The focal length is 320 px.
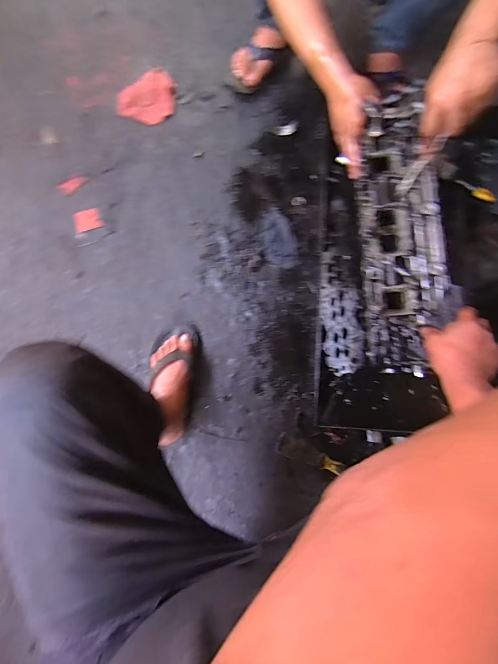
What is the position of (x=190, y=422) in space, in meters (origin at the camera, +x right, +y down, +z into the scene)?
(-0.133, 0.206, 0.730)

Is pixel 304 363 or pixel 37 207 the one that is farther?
pixel 37 207

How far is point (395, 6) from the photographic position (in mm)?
693

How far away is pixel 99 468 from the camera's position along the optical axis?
0.301m

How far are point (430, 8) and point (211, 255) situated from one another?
673 mm

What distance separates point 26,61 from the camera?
94.4cm

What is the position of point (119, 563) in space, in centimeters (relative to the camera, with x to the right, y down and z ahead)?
(-13.0, 23.3, 32.4)

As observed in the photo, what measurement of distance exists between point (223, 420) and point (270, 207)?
538mm

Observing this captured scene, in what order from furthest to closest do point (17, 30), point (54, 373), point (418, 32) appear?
point (17, 30) → point (418, 32) → point (54, 373)

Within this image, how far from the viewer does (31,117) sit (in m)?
0.907

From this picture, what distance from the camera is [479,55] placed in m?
0.433

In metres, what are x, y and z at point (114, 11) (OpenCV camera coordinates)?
(-0.412, -0.979, 0.982)

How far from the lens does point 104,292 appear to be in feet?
2.604

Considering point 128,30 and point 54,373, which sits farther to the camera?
point 128,30

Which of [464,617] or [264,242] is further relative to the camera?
[264,242]

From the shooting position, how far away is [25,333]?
78.6 cm

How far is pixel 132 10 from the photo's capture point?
3.220 ft

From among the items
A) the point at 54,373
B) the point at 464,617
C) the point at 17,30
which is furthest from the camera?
the point at 17,30

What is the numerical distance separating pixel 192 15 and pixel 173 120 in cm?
37.2

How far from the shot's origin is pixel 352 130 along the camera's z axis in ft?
1.977

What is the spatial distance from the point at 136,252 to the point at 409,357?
2.170ft

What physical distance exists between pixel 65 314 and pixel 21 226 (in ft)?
0.872

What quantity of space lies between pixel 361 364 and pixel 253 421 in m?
0.295
